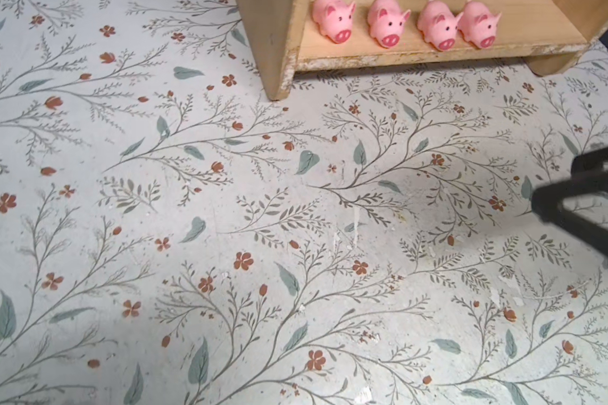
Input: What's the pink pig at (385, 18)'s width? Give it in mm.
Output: 37
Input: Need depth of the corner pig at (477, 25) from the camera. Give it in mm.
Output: 367
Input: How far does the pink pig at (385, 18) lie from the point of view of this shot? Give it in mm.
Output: 339
